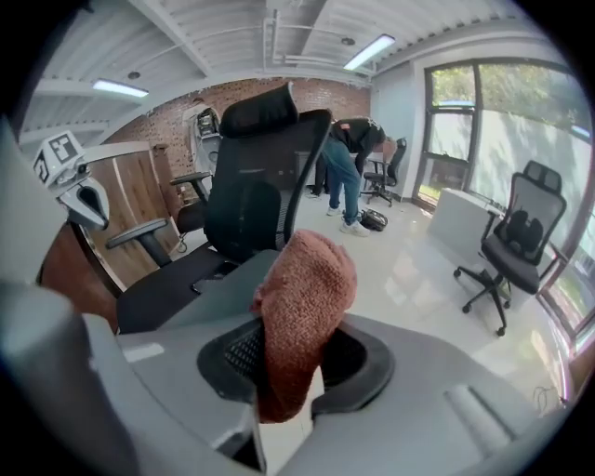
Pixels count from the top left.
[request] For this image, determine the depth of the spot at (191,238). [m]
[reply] Approximately 1.44 m.
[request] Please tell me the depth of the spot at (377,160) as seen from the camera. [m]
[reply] The spot at (377,160) sits about 2.11 m away.
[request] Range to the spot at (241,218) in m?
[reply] 0.49 m, roughly.
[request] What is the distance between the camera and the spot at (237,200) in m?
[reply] The camera is 0.49 m from the spot at (237,200).
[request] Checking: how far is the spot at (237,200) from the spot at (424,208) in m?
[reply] About 2.96 m, straight-line.
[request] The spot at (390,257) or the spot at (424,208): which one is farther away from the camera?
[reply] The spot at (424,208), by depth.
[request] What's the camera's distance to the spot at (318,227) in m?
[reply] I'd estimate 1.58 m.
